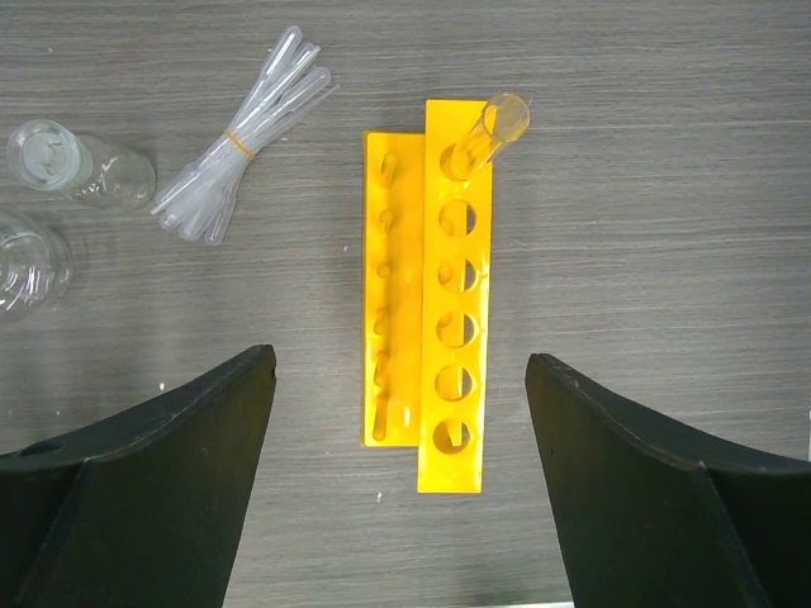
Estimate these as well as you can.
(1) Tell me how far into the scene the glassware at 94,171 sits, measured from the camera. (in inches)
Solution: Approximately 11.5 in.
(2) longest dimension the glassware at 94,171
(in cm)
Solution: Roughly 9.2 cm.
